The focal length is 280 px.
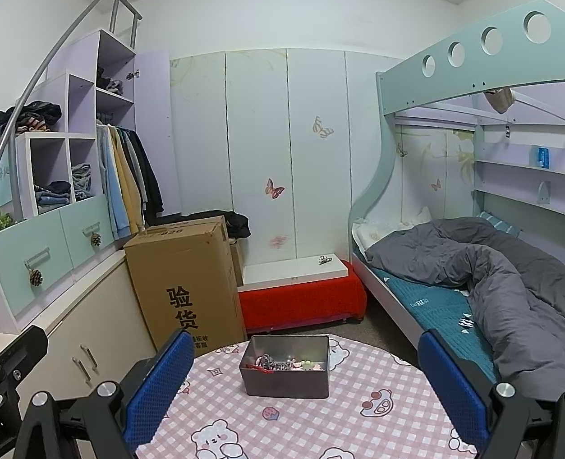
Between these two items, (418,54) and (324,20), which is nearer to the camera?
(418,54)

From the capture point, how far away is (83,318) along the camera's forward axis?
0.734m

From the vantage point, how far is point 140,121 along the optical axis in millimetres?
1516

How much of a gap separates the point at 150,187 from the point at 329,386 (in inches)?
58.19

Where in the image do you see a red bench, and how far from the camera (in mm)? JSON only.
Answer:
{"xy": [301, 302], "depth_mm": 1618}

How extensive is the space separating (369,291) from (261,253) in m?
0.784

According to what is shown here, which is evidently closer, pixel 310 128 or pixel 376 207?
pixel 310 128

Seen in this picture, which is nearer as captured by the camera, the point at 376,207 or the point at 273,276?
the point at 273,276

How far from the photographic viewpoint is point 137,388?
6.9 cm

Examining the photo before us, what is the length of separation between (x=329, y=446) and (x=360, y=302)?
56.83 inches

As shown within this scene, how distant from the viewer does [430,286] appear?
1.228 m

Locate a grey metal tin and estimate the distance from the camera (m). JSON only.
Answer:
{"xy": [284, 373], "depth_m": 0.391}

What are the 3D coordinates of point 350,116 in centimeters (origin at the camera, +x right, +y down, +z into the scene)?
(43.9, -77.1, 172.8)

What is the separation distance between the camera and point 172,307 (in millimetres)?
1167

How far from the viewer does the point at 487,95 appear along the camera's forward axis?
2.642ft

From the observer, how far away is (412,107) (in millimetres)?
1334

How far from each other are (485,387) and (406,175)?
2.033m

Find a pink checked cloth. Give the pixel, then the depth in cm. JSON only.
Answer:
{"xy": [305, 456], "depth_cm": 29.0}

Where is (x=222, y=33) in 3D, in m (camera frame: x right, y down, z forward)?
(-0.431, -1.334, 1.511)

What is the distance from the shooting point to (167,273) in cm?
112.4

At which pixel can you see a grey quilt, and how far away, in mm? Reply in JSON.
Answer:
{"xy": [531, 293], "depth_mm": 832}
